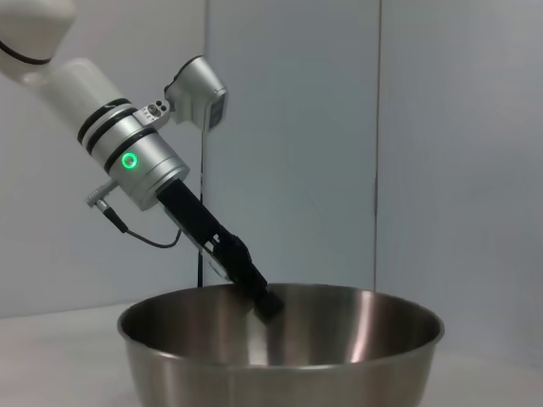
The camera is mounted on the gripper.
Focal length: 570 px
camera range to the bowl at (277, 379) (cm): 31.1
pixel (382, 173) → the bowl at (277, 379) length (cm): 48.1
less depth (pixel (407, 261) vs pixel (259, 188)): pixel (407, 261)
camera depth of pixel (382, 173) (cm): 75.1
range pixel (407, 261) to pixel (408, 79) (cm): 22.7
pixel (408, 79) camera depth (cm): 72.5
